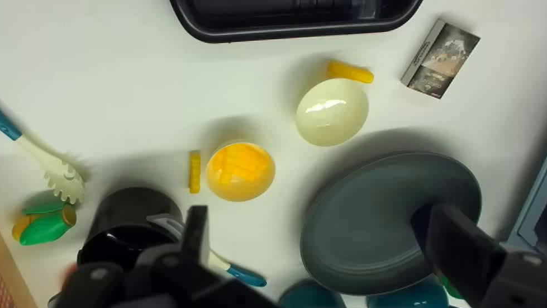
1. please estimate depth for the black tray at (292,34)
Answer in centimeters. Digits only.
39.9
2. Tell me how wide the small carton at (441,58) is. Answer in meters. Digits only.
0.049
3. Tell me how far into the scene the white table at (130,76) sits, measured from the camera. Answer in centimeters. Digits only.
43.0
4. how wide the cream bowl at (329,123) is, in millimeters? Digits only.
82
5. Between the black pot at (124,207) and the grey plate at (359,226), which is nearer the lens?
black pot
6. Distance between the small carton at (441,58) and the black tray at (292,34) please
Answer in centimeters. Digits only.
17.3
